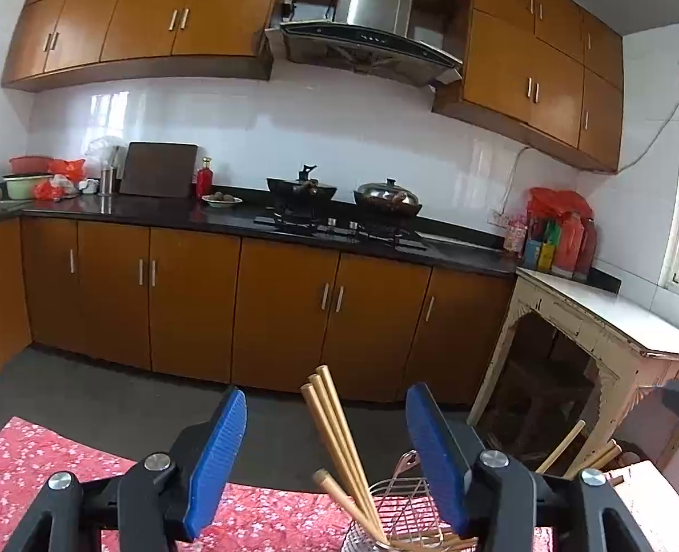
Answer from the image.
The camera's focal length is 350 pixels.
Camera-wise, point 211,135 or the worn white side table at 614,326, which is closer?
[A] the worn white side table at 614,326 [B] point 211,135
A
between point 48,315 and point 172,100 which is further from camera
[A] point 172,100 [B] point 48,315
A
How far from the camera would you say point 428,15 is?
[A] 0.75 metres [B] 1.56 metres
B
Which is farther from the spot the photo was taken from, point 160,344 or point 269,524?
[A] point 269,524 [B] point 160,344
B
